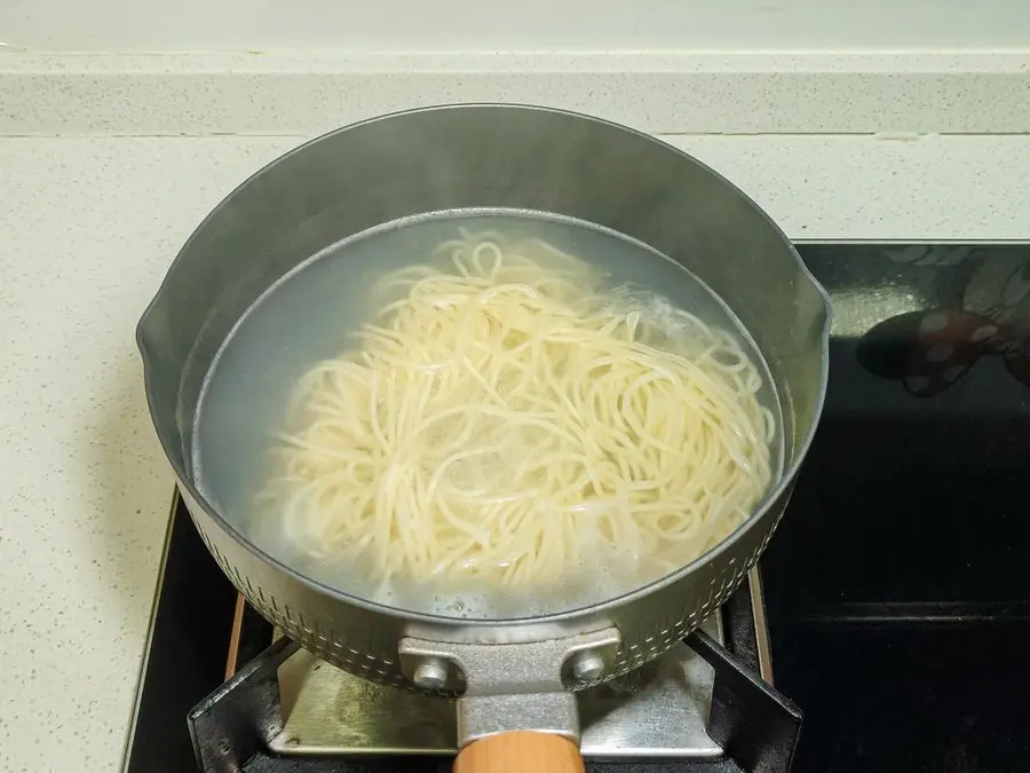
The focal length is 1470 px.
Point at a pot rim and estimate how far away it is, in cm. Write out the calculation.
Position in the image: (541, 617)
Opposite edges: (147, 388), (822, 411)
Size in pixels = √((822 - 147)² + (411 - 388)²) = 675 px
Actual size ≈ 21.0 cm
Depth = focal length × actual size / size in pixels = 1470 × 21.0 / 675 = 45.7 cm
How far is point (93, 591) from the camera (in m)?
0.592
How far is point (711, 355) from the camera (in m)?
0.614
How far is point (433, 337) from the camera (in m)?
0.621
